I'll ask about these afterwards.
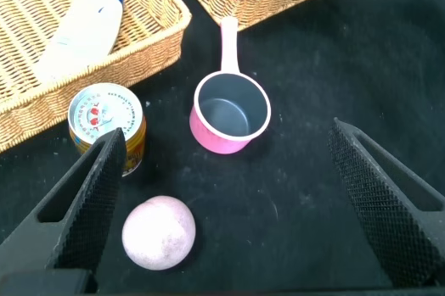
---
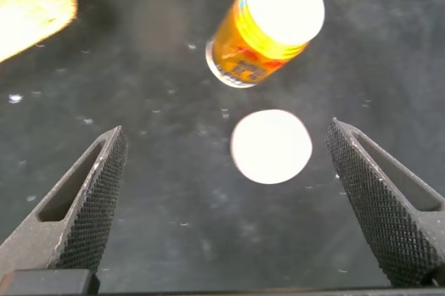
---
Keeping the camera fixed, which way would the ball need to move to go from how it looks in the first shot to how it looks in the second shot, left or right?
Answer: Right
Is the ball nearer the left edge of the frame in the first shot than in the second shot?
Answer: Yes
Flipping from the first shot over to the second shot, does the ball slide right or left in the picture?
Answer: Right
